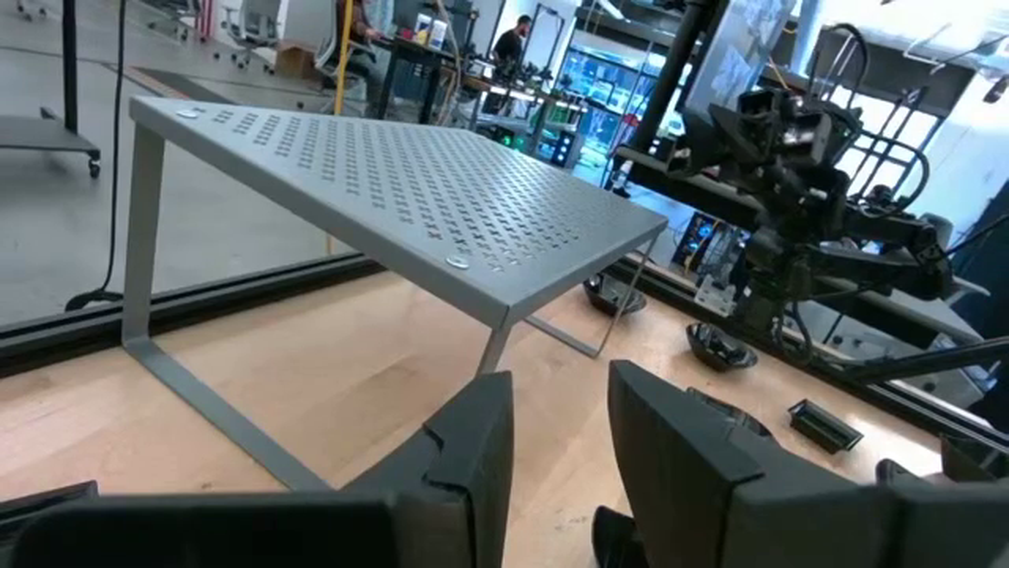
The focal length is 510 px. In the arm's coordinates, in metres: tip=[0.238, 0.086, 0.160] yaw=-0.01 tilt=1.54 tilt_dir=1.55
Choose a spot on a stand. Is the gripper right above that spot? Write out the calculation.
Stand: pixel (409, 188)
Going straight down, the gripper lands: below the picture
Gap right in the picture ≈ -0.062 m
Gap up in the picture ≈ 0.171 m
Picture right, in the arm's axes = (cos(yaw), sin(yaw)) = (cos(-0.01), sin(-0.01)) = (1.000, -0.010)
Picture up, in the arm's axes = (-sin(yaw), cos(yaw)) = (0.010, 1.000)
Move = gap right × picture right + gap up × picture up = -0.062 × (1.000, -0.010) + 0.171 × (0.010, 1.000) = (-0.060, 0.172) m
Target = tip + move = (0.238, 0.086) + (-0.060, 0.172) = (0.178, 0.258) m
Distance to move = √((-0.060)² + 0.172²) = 0.182 m
Lined up (within 0.02 m)? 0.182 ≥ 0.02, so no
